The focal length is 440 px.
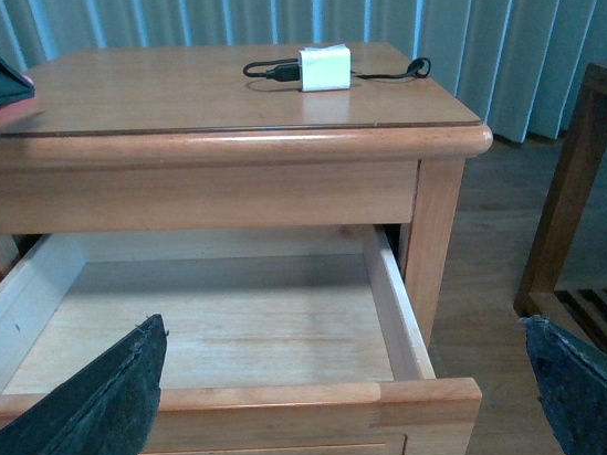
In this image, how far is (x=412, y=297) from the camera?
43.5 centimetres

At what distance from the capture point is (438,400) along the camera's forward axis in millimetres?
238

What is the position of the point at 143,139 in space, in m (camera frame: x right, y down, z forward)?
(-0.122, -0.067, 0.335)

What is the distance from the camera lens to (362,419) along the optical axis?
0.244 m

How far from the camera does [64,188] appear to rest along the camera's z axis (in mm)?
358

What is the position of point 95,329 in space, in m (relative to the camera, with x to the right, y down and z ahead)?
(-0.206, 0.102, 0.433)

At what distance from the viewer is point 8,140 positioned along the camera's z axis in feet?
1.098

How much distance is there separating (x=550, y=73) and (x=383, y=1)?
620 millimetres

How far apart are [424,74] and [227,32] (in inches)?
43.44

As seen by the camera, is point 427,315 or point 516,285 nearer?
point 427,315

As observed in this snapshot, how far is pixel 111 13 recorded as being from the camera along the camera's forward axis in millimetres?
1345

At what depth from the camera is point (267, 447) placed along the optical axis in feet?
0.839

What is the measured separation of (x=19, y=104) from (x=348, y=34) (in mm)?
1211

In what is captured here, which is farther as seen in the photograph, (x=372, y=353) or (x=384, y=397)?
(x=372, y=353)

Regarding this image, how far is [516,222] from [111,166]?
42.61 inches

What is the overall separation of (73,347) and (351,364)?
26.0 cm

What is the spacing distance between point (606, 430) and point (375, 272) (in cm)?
37.5

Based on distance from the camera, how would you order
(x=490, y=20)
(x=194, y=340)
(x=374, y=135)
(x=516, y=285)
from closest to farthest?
(x=374, y=135) < (x=194, y=340) < (x=516, y=285) < (x=490, y=20)

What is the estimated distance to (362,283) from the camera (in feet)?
1.591

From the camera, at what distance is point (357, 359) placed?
1.295 feet

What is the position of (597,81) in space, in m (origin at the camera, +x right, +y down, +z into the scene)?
(0.421, -0.210, 0.625)

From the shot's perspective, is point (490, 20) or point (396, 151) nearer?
point (396, 151)

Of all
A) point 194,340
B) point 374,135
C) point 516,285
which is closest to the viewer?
point 374,135
